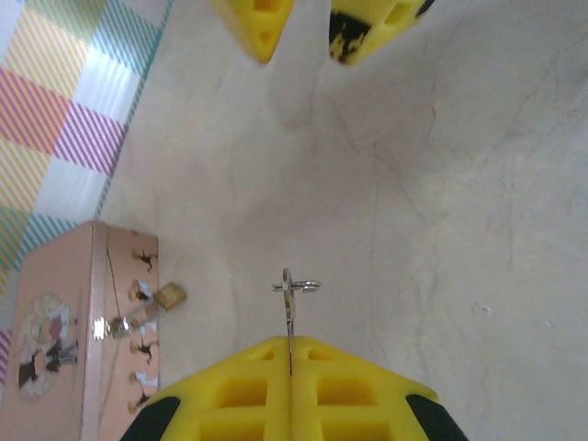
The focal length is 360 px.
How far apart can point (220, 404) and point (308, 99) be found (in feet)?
1.141

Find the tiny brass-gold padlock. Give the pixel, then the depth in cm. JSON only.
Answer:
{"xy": [170, 294], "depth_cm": 40.2}

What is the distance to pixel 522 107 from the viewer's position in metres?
0.261

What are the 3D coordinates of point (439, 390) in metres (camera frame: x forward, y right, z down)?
(0.250, 0.105, 0.118)

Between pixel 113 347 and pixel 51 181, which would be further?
pixel 51 181

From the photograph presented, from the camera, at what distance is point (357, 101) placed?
0.342 m

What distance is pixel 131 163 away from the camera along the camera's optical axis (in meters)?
0.544

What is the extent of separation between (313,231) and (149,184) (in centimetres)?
28.2

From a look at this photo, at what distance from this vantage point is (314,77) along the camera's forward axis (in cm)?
37.8

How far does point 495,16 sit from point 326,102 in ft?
0.509

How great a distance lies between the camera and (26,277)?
457 mm

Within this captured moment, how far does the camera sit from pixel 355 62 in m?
0.162

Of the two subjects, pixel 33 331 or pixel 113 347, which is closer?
pixel 113 347

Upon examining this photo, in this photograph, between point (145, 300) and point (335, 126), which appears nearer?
point (335, 126)

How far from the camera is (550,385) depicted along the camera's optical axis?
0.217m

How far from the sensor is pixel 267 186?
38.1 centimetres

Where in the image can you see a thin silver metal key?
[289, 308]

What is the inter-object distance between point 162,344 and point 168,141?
27.0 centimetres

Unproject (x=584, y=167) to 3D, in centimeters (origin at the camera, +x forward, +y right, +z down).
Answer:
(23.2, 19.2, -3.5)
